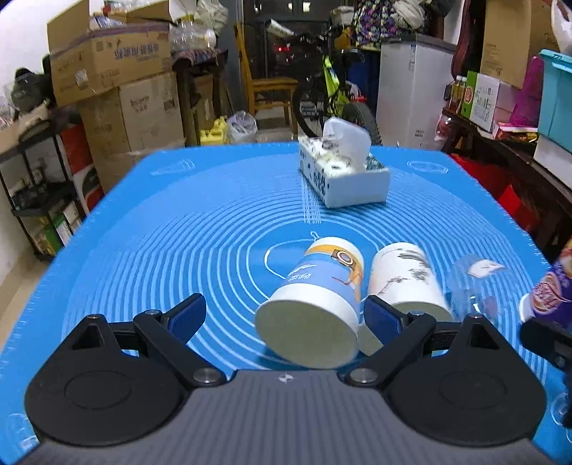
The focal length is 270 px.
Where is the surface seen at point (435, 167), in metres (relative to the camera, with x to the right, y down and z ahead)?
(0.284, -0.128, 0.446)

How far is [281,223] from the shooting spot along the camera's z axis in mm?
311

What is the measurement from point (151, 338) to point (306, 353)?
0.372ft

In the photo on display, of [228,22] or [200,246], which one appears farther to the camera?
[228,22]

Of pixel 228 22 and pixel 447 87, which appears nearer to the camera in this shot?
pixel 447 87

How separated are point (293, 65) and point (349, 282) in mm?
2930

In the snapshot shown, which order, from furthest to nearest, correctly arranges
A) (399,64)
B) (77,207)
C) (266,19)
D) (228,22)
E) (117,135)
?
(266,19) > (228,22) > (399,64) > (77,207) > (117,135)

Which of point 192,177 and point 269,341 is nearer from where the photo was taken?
point 269,341

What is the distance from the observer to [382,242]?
0.919 feet

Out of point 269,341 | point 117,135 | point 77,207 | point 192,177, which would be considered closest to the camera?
point 269,341

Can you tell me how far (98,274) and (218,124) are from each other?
4.912 ft

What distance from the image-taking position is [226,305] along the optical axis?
0.22m

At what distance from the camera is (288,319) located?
15.1 centimetres

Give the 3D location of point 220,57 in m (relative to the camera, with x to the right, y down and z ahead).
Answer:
(-0.429, -1.133, 1.395)

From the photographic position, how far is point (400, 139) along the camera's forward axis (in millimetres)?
1383

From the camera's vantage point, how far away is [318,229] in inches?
11.82

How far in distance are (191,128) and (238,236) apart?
113.1 centimetres

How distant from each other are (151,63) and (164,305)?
3.302 feet

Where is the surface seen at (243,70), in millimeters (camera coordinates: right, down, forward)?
(-320, -1194, 1669)

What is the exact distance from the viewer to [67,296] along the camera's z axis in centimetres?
21.1

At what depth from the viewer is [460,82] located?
0.83m

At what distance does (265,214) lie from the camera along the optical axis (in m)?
0.32

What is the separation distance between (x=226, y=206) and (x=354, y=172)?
168 millimetres
